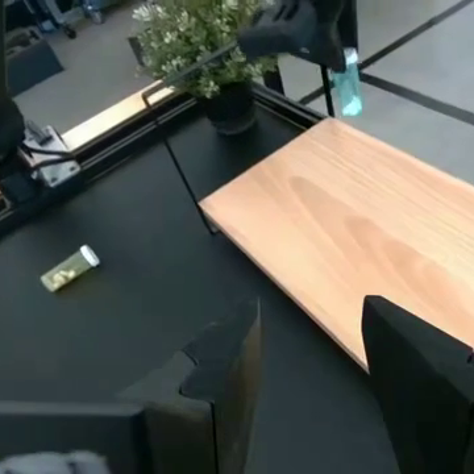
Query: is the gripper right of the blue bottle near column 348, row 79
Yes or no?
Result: No
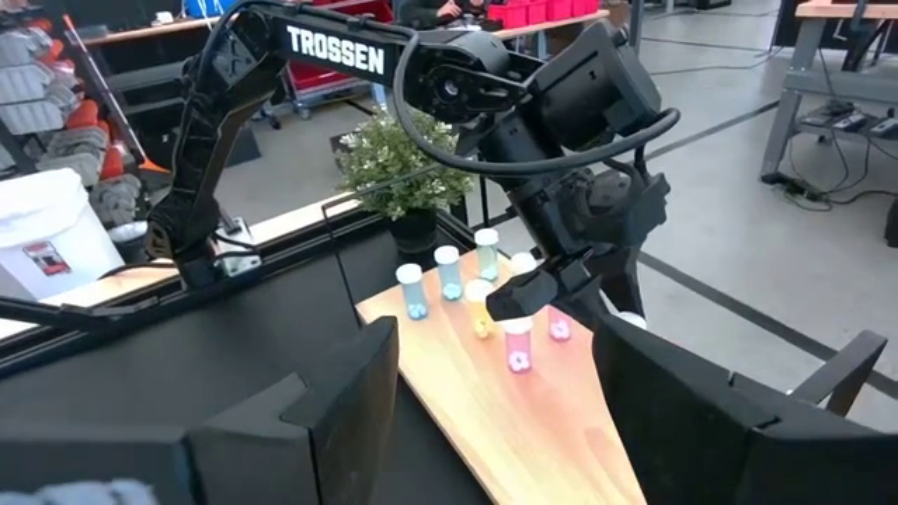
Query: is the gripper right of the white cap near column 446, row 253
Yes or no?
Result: Yes
